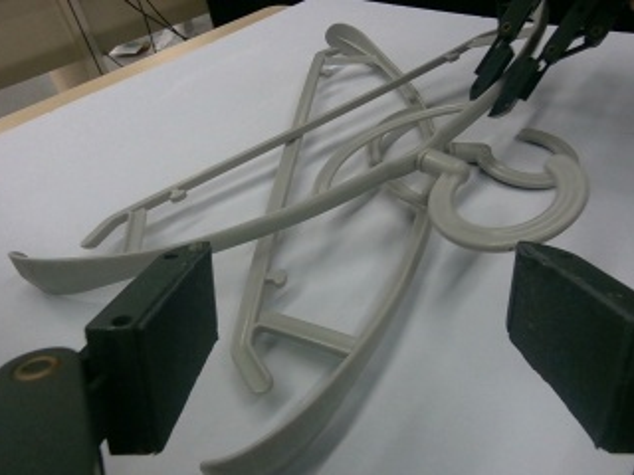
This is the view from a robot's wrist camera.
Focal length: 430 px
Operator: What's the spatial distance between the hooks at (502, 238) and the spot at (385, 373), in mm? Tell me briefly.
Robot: Estimated: 82 mm.
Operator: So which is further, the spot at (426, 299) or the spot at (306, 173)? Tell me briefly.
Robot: The spot at (306, 173) lies farther out.
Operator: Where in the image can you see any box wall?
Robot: I can't spot any box wall.
